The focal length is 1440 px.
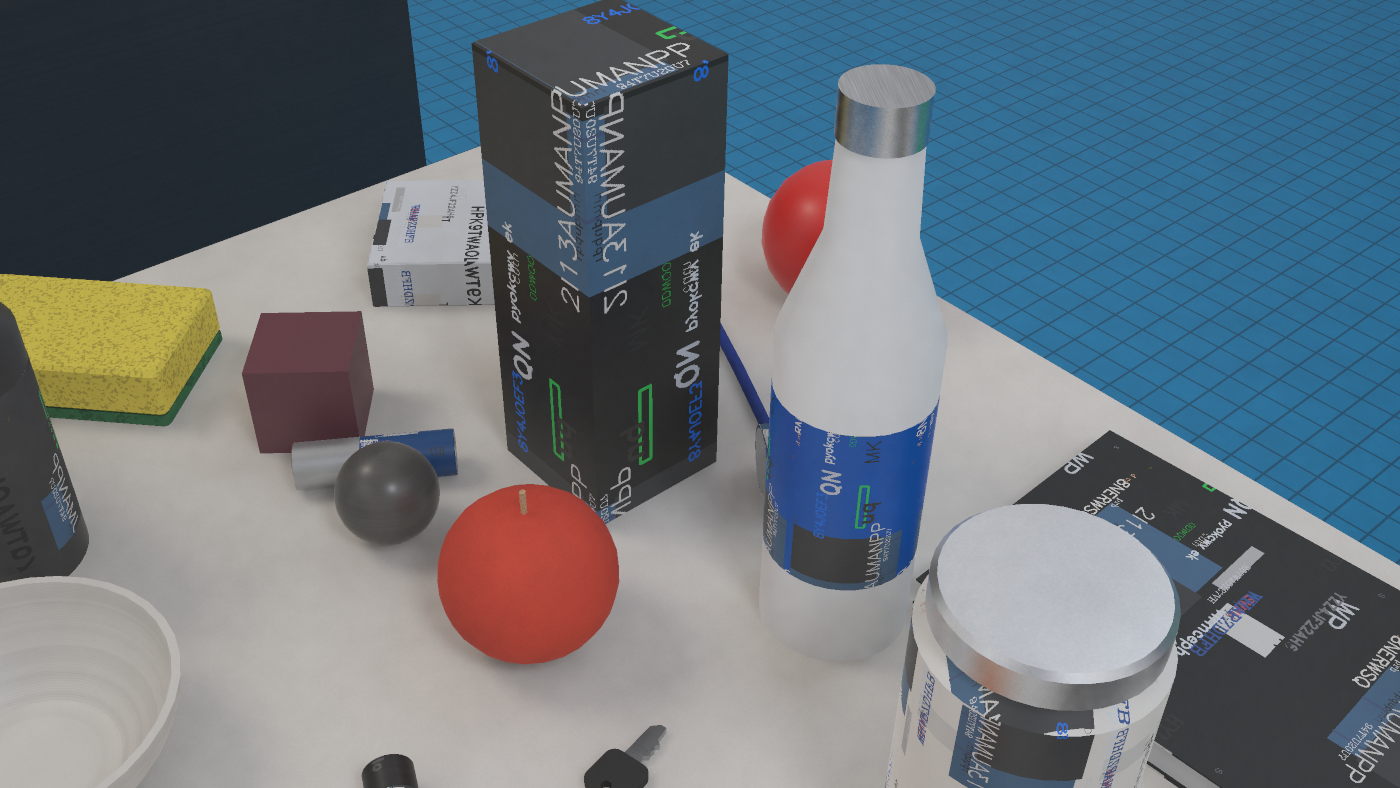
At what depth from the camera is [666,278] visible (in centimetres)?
57.0

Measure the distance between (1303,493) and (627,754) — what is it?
1.34 meters

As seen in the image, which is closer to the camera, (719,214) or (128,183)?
(719,214)

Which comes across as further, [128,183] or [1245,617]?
[128,183]

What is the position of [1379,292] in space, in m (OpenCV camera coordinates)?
(0.933, -0.139, 1.979)

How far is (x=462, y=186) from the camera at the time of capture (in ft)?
2.60

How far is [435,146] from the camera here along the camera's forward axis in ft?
7.41

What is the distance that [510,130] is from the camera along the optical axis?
1.770ft

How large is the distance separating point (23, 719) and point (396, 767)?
14.7 centimetres

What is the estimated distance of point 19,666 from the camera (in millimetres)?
538

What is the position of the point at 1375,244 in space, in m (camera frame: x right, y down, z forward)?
(0.973, -0.215, 2.076)

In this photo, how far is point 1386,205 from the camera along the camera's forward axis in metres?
2.16

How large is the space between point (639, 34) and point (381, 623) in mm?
252

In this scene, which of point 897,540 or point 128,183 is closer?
point 897,540

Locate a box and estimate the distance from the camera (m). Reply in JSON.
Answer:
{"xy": [431, 245], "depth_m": 0.745}

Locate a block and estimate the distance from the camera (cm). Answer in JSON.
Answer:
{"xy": [308, 378], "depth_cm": 63.1}

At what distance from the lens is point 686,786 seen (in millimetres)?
517

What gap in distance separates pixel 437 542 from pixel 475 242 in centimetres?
19.6

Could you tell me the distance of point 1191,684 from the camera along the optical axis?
539 millimetres
